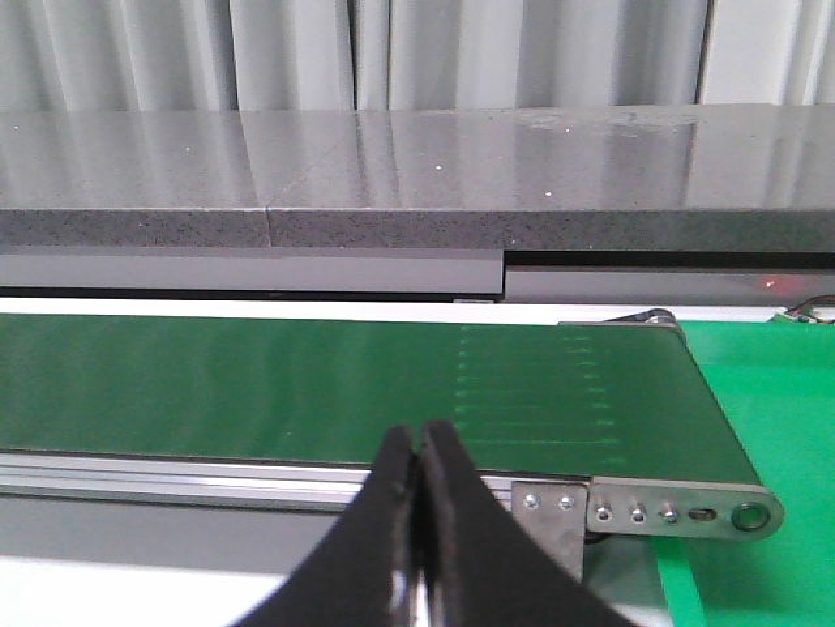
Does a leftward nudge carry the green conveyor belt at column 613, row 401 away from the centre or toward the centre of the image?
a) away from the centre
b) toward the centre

b)

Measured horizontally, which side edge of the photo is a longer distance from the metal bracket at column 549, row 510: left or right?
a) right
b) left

b)

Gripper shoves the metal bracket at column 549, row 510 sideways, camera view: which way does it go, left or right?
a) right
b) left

a)

